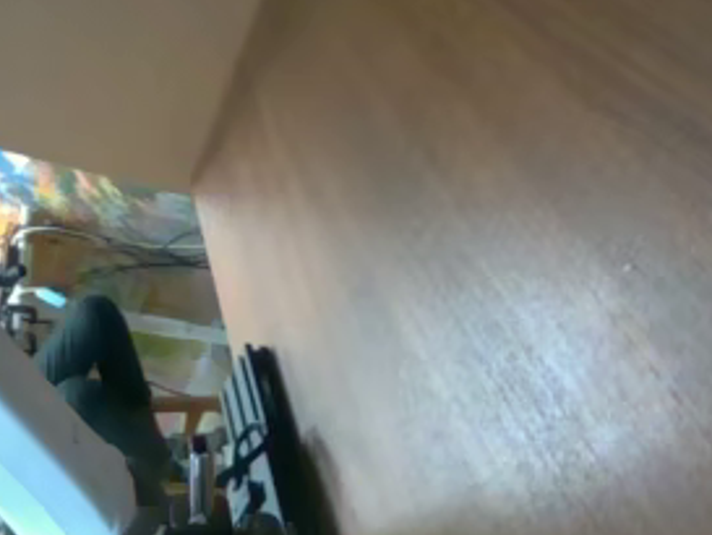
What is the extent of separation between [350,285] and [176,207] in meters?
2.281

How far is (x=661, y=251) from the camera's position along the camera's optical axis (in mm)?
360

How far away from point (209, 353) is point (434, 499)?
226.8cm

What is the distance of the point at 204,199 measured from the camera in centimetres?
91.7

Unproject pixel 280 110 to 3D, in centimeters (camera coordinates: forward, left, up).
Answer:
(76.1, 7.0, 14.1)

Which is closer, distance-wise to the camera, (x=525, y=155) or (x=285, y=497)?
(x=525, y=155)

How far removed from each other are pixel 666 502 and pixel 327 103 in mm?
427

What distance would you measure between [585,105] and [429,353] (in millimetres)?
159

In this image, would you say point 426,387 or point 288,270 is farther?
point 288,270

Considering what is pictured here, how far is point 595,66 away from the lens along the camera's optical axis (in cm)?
41.2

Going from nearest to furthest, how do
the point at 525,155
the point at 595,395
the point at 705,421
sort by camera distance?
the point at 705,421
the point at 595,395
the point at 525,155

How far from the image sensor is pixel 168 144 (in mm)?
944

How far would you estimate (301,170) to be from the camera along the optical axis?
69.3 centimetres

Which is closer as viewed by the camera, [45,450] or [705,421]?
[705,421]

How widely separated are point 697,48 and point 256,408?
0.399m

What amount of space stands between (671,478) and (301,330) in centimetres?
34.2

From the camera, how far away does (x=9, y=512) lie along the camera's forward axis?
0.409m

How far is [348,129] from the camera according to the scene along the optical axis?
63.3 cm

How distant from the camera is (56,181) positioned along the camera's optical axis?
2.624 meters

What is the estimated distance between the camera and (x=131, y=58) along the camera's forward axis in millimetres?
871

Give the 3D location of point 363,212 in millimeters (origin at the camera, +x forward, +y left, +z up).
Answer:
(587, -3, 38)

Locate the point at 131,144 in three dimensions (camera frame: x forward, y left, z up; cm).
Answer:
(93.1, 25.4, 13.9)

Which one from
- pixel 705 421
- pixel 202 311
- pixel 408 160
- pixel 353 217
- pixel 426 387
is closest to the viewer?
pixel 705 421
